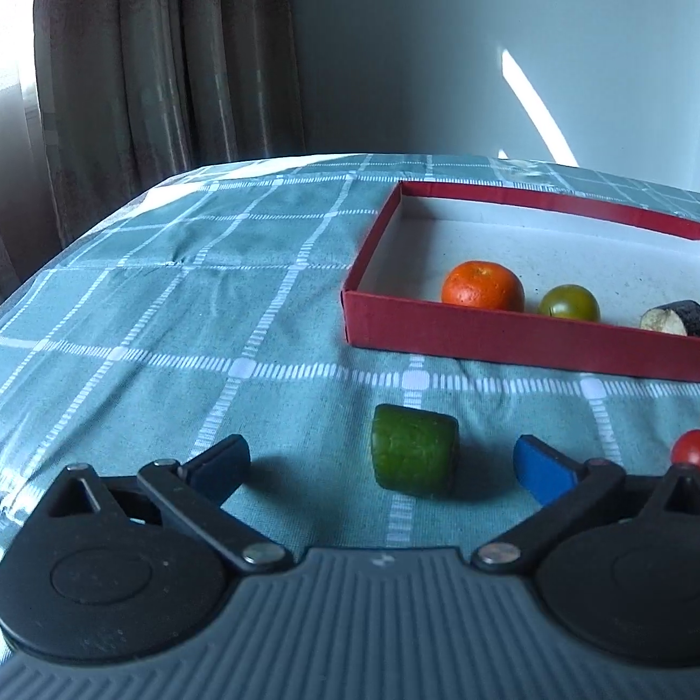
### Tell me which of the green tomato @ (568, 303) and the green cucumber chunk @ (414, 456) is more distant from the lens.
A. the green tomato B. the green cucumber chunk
A

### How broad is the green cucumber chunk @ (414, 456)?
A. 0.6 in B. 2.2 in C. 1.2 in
C

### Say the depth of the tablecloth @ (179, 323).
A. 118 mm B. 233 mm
B

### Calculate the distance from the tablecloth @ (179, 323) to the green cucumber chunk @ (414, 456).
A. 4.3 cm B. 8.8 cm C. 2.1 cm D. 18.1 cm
D

